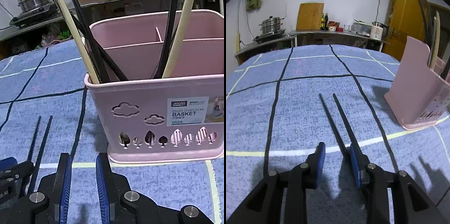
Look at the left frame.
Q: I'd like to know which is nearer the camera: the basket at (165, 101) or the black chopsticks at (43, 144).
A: the basket
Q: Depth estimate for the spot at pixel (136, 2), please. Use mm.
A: about 1348 millimeters
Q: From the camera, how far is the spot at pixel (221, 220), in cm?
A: about 14.6 centimeters
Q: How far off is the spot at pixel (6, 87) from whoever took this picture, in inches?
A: about 17.5 inches
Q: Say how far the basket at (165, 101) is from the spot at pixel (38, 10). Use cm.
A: about 128.3 centimeters
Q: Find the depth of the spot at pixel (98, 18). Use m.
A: about 1.411 meters
